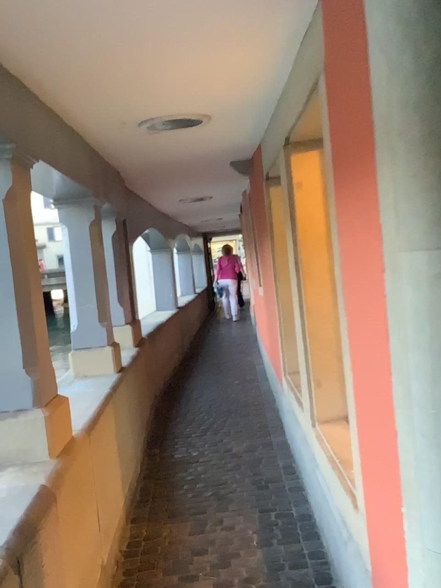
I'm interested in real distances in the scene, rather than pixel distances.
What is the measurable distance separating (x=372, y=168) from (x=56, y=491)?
1.67 meters

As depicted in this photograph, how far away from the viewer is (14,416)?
264cm

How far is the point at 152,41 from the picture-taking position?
2323 mm

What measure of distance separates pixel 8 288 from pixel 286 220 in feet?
4.89

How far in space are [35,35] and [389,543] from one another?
166 centimetres

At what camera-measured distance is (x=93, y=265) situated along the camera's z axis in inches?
184

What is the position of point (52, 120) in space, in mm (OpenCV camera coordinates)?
(-734, -757, 3248)

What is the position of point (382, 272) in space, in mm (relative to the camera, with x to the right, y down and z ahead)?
(346, -47, 1563)

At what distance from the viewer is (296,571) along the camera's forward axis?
3076 millimetres

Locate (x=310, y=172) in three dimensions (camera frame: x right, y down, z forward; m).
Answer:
(0.41, -0.56, 3.38)

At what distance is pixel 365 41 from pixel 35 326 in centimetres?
166

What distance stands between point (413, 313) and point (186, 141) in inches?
123

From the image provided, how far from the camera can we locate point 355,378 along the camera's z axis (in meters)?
2.06

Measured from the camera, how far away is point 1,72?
2413mm

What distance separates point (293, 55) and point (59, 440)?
1622mm

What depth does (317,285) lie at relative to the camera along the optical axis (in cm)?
346

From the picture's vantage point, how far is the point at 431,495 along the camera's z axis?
153cm

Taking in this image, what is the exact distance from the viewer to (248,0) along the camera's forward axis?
204 cm
